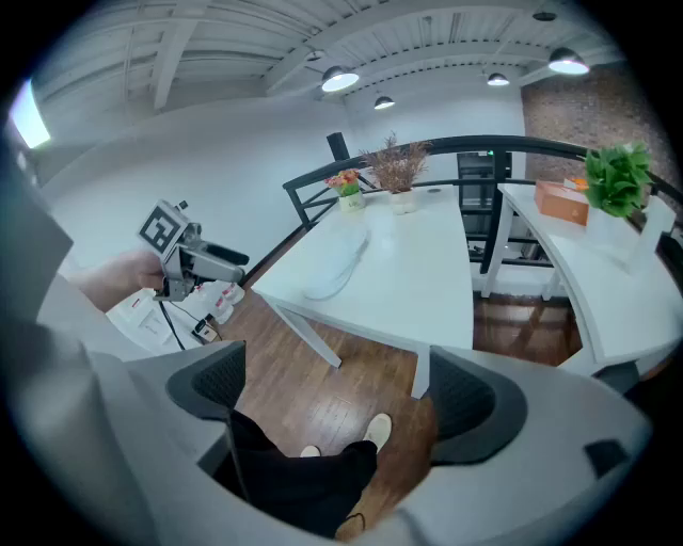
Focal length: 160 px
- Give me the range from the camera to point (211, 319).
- 191.4 cm
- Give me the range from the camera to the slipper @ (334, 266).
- 45.7 cm
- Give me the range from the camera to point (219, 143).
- 168.0 cm
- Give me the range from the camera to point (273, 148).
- 246.7 cm
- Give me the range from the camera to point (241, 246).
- 228.9 cm
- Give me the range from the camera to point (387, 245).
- 44.5 cm
